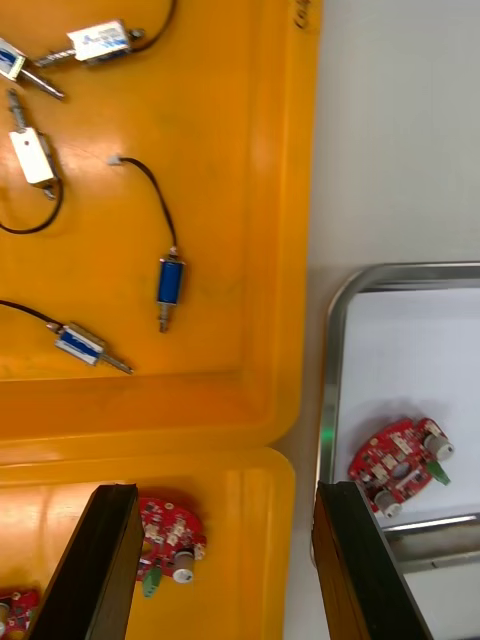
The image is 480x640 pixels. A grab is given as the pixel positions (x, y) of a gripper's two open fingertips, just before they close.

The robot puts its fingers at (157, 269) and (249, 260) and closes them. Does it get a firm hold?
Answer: No

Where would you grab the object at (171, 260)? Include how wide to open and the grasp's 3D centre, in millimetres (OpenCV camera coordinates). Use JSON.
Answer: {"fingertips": [[141, 284], [194, 292]], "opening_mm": 35, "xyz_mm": [-41, -14, 259]}

